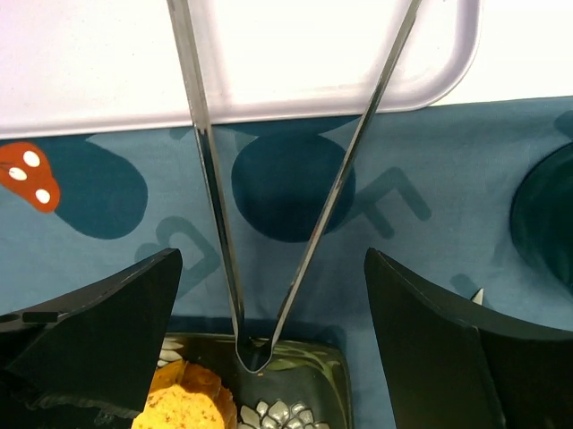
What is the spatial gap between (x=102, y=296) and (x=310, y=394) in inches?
7.36

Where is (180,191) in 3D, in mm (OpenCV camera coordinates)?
(-65, -17, 213)

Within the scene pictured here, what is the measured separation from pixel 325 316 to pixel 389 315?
0.114 meters

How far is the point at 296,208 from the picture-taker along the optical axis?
20.9 cm

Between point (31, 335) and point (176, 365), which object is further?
point (176, 365)

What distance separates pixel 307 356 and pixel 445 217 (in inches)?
4.63

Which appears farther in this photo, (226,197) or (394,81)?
(226,197)

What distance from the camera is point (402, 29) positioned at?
0.574 ft

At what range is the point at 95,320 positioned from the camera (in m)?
0.085

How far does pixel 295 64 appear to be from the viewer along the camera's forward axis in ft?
0.609

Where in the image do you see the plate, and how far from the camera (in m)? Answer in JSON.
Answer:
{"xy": [304, 385], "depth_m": 0.235}

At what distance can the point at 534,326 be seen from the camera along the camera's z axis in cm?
7.4

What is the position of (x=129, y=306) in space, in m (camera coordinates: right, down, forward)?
(-0.046, 0.025, 0.102)

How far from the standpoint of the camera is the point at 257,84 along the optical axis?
0.191 meters

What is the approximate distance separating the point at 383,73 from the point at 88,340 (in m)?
0.174

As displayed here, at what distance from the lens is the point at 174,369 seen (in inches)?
9.19

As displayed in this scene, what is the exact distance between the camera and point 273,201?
20.9cm

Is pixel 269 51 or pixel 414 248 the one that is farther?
pixel 414 248
